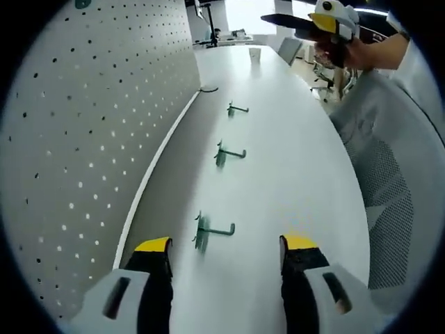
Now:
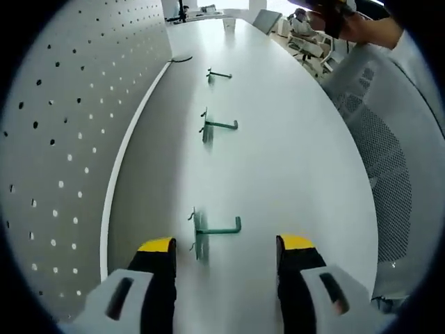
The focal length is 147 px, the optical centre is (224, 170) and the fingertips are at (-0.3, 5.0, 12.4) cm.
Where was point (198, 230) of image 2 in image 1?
[201, 228]
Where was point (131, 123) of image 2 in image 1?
[158, 150]
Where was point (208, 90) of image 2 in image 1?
[227, 123]
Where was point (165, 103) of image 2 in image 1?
[191, 132]
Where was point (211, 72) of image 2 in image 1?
[231, 106]
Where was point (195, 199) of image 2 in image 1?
[203, 206]
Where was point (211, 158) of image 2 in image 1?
[220, 178]
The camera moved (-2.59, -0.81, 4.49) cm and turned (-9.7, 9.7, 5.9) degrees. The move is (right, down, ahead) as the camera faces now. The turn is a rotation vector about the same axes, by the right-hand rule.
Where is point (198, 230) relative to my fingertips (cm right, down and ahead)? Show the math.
Same point in image 1: (201, 228)
Lens distortion: too large to triangulate
Depth by eye ≈ 12.1 cm
Right of the camera ≈ -2.3 cm
Down from the camera ≈ 5.3 cm
From the fingertips = (right, down, depth) - fingertips = (-2.3, 5.3, 12.1) - (-0.3, 5.0, 12.4) = (-2.0, 0.3, -0.3) cm
If I closed now, would that point be between the fingertips? maybe
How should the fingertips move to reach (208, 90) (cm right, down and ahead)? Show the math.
Same point in image 1: (227, 123)
Lens distortion: too large to triangulate
Depth by eye ≈ 21.6 cm
Right of the camera ≈ -2.6 cm
Down from the camera ≈ -13.0 cm
From the fingertips = (right, down, depth) - fingertips = (-2.6, -13.0, 21.6) - (-0.3, 5.0, 12.4) = (-2.3, -18.0, 9.2) cm
If I closed now, would that point be between the fingertips? no
